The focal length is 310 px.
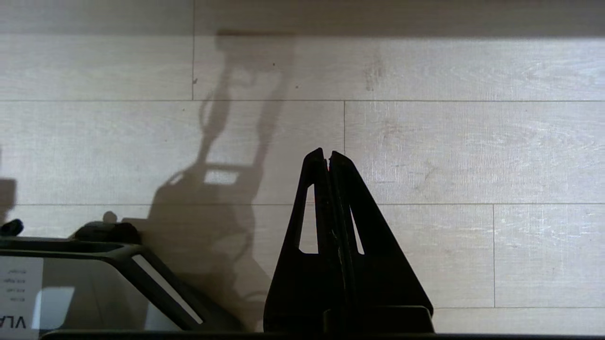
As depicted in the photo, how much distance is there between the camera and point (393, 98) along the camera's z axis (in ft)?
1.94

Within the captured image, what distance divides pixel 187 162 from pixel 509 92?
64.3cm

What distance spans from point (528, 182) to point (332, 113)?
0.41 meters

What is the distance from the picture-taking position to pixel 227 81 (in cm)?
58.8

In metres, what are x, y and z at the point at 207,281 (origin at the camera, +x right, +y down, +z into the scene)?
(-0.181, 0.212, 0.579)

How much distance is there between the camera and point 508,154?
0.59 m

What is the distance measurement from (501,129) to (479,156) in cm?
6.9

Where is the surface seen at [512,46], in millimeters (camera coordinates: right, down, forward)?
(414, -246, 595)

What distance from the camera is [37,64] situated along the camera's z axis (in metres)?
0.58

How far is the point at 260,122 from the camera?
588 mm

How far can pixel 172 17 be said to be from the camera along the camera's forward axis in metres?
0.59

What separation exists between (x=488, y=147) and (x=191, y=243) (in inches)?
23.83

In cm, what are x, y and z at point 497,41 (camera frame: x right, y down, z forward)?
(38.4, -25.5, 59.4)

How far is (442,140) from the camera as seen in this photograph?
591mm

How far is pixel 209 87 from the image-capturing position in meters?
0.59

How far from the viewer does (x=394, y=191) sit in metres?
0.59

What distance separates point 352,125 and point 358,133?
19 mm

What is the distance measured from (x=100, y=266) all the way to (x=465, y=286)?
60.6 centimetres
